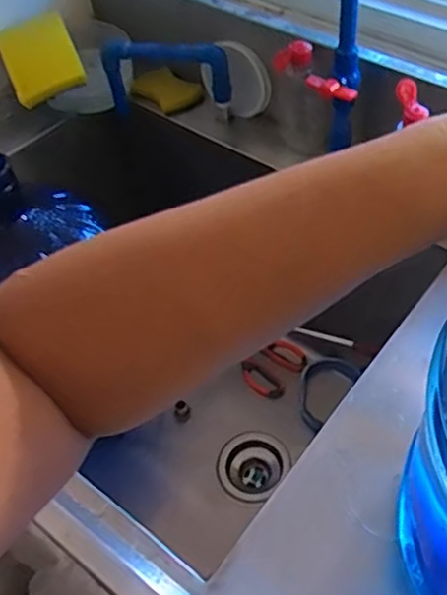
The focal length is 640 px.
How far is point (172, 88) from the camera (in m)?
0.98
